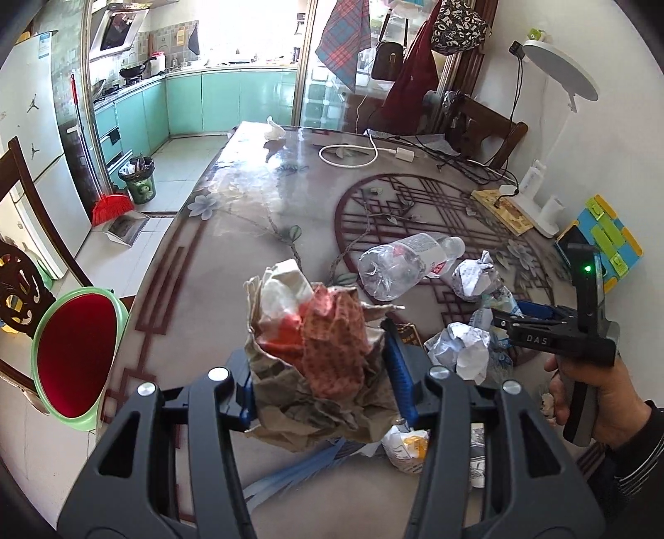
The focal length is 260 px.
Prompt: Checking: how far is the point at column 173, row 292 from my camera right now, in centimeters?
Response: I'd say 24.2 centimeters.

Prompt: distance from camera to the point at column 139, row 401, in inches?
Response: It's roughly 2.1 inches from the lens.

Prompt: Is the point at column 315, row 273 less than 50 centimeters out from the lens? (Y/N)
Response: Y.

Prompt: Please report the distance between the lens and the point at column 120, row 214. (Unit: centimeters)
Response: 117.8 centimeters.

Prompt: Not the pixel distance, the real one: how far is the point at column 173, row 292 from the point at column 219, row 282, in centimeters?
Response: My estimate is 5.6 centimeters.

